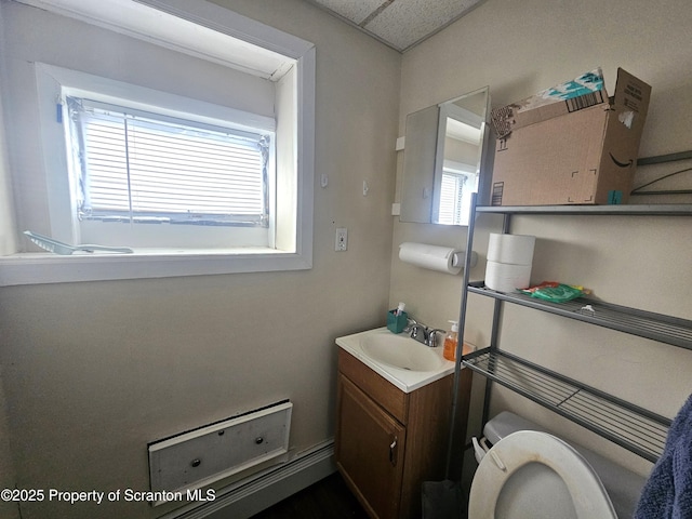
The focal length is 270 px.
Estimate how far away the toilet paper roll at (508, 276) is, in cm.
89.2
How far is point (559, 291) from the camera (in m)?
0.843
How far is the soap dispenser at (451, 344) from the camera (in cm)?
118.1
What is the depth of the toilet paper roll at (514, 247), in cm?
88.2
